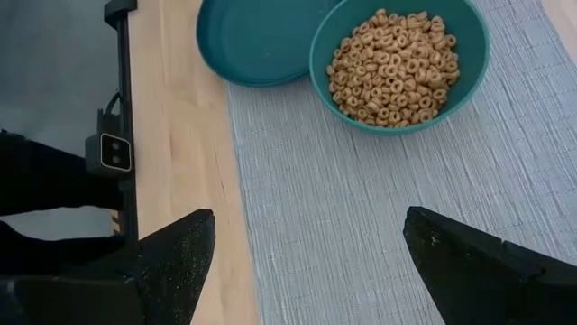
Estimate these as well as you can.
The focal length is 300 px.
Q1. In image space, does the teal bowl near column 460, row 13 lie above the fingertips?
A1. Yes.

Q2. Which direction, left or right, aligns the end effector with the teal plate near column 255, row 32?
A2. I'd say left.

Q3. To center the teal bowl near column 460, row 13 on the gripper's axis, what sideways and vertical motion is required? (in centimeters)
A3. It's 14.7 centimeters to the right and 9.1 centimeters up.

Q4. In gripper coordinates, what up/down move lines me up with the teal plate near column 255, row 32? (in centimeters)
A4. Move the gripper 8.2 centimeters up.

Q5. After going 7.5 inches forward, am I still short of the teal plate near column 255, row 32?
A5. Yes

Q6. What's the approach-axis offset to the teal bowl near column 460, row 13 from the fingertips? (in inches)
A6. It's 7.8 inches.

